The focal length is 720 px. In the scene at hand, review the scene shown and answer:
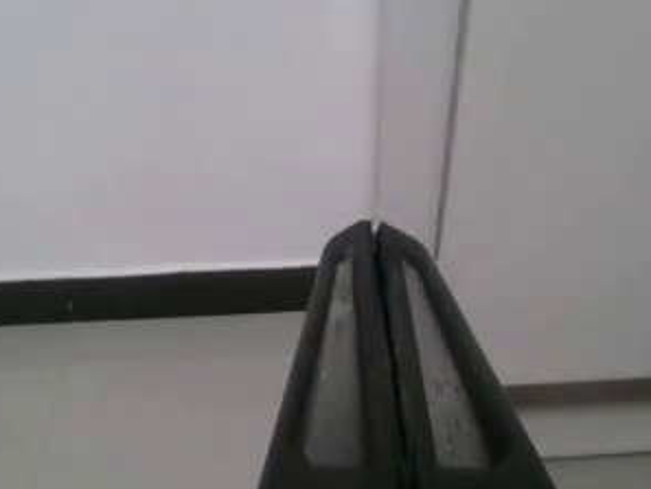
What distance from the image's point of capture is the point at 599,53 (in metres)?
0.50

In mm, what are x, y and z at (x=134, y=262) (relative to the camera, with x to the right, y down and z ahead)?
(-244, 23, 902)

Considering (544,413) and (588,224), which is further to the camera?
(544,413)

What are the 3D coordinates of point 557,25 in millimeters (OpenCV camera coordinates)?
(153, -144, 479)

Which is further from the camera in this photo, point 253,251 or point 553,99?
point 253,251

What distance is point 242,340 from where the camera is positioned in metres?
0.93

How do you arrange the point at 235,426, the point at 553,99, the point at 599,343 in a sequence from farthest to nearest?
the point at 235,426 > the point at 599,343 > the point at 553,99

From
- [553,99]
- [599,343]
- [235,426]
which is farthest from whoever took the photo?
[235,426]

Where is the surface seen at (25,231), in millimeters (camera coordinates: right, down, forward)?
(-368, -15, 864)

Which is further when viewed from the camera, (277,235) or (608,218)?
(277,235)

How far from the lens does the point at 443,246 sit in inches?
22.94

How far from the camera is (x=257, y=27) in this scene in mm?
745

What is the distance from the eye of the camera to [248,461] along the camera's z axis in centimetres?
78.5

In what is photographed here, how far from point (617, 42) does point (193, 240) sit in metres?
0.56

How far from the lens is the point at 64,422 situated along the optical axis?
2.725 feet

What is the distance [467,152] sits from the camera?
20.86 inches

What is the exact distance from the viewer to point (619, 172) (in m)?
0.56

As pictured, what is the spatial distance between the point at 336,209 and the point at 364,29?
0.22 metres

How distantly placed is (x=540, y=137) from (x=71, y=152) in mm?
526

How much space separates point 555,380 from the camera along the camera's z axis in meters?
0.71

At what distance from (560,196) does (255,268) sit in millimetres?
451

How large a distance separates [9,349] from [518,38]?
742 millimetres

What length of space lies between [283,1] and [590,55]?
13.57 inches
